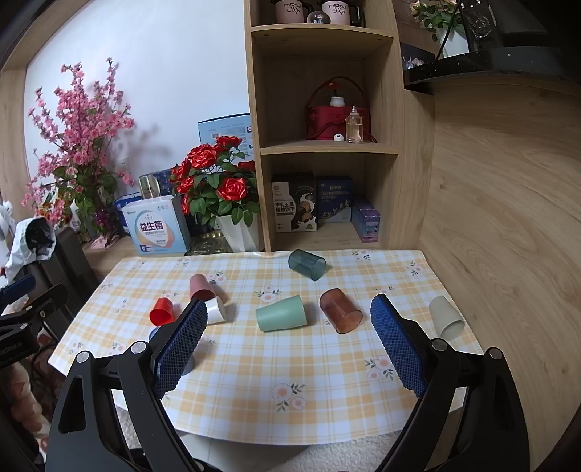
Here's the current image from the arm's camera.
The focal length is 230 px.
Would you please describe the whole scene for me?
A covered table stands against a wall with several cups lying on it, and black gripper fingers reach in from the bottom of the view. Behind the table are boxes, flower arrangements and a tall wooden shelf unit. A wood-grain panel runs along the right side.
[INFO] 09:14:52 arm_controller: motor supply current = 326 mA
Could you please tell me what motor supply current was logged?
326 mA
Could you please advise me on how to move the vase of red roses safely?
Hold the white vase firmly with both hands and keep it upright.
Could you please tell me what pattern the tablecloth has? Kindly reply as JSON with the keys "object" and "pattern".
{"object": "tablecloth", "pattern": "checked with small flowers"}
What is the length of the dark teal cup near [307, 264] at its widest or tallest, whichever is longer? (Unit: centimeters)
11.7
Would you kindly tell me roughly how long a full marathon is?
About 42.2 kilometres
